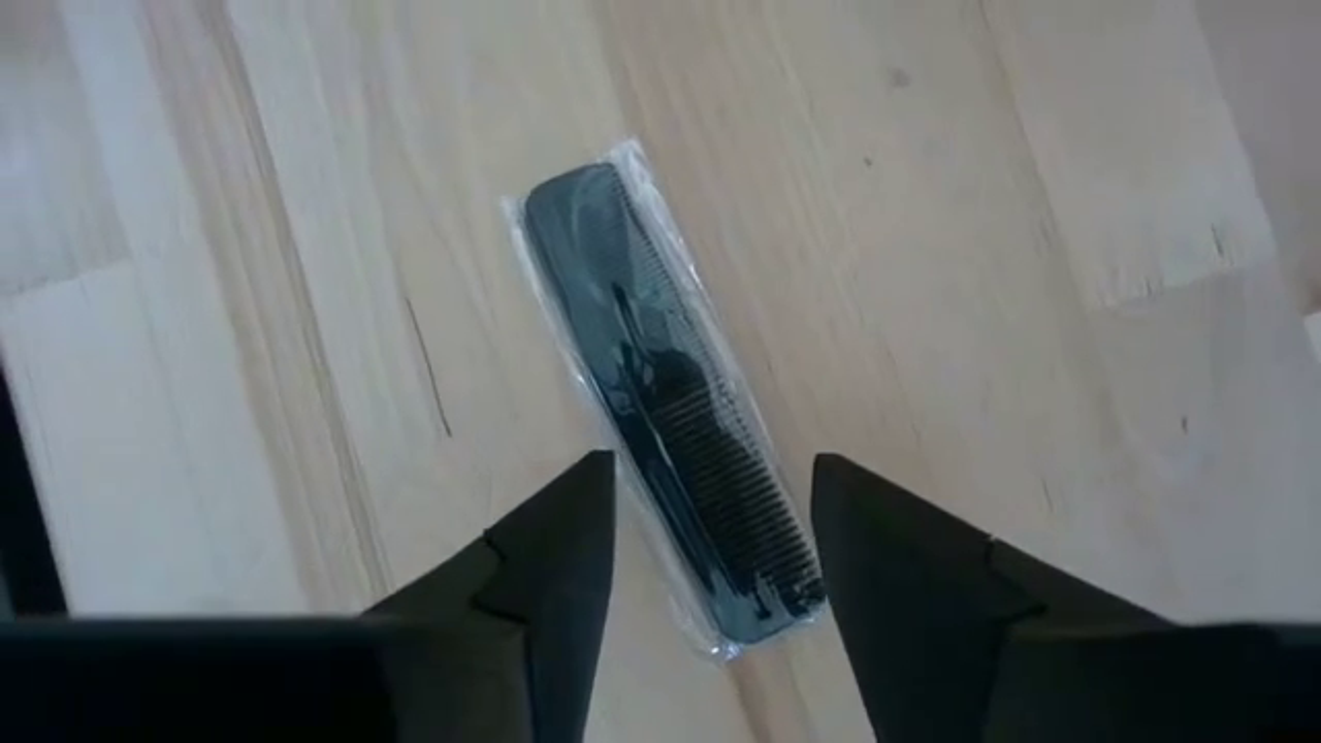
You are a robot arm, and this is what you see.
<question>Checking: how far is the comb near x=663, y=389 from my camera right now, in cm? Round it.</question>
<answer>17 cm</answer>
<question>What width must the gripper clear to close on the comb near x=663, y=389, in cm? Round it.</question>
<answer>3 cm</answer>
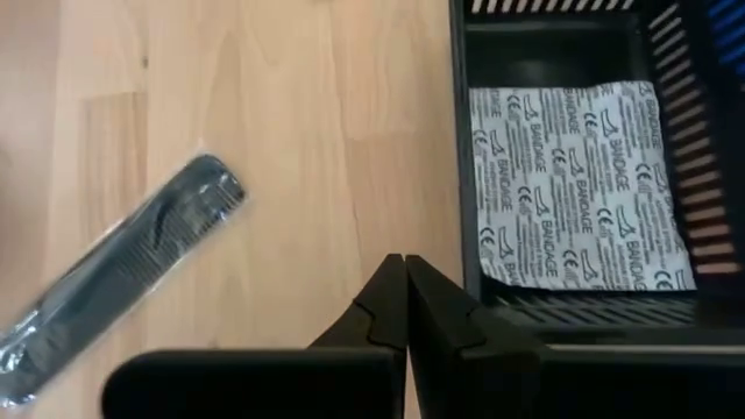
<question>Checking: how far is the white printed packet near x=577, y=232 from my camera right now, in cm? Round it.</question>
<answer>15 cm</answer>
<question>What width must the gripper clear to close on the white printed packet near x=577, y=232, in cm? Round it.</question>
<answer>8 cm</answer>
